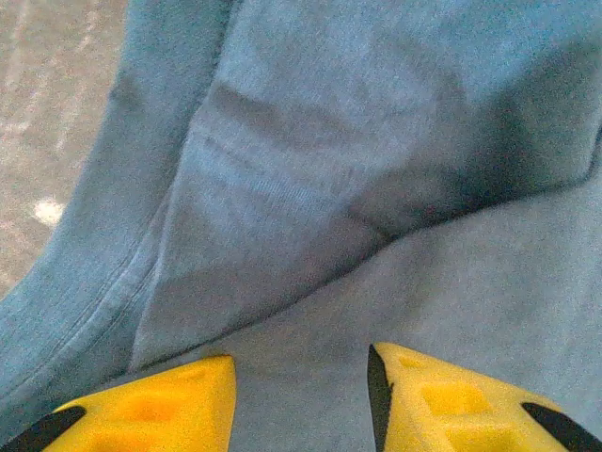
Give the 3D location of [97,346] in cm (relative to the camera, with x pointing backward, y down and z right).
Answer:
(-10.0, 3.2, -5.4)

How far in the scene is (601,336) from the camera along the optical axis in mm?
111

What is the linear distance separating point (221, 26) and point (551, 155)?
0.282 ft

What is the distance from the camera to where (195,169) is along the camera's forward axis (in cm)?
8.8

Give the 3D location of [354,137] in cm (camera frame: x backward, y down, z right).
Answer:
(-9.1, -2.2, 1.4)

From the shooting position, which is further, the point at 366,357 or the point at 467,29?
the point at 366,357

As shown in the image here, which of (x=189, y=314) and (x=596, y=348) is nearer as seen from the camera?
(x=189, y=314)

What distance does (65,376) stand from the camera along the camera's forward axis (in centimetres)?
10.1

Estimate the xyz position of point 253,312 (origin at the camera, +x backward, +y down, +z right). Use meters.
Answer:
(-0.098, 0.023, -0.011)

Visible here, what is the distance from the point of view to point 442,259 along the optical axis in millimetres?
101

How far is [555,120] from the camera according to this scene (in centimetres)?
9.0

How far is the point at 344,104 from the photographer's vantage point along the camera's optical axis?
0.088 meters

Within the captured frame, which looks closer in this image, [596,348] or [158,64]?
[158,64]

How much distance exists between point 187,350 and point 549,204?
0.104m

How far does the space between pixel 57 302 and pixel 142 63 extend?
2.53 inches

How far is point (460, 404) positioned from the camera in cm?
7.3

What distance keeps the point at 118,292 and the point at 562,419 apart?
99 millimetres

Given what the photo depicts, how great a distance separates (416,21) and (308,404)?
10.4 centimetres

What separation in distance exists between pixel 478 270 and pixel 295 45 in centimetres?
7.6

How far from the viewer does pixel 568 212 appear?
0.097 meters

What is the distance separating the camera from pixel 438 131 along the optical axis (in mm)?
93
